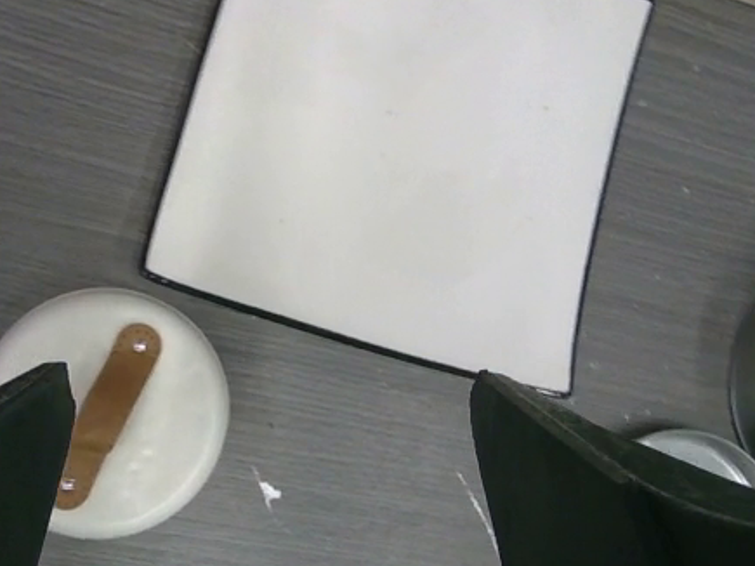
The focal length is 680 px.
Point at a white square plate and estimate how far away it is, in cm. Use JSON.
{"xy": [393, 157], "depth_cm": 32.8}
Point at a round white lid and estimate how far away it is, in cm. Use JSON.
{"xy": [162, 460], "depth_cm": 28.8}
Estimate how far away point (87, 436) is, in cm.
26.4
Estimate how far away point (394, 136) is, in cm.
32.9
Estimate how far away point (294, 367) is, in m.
0.326
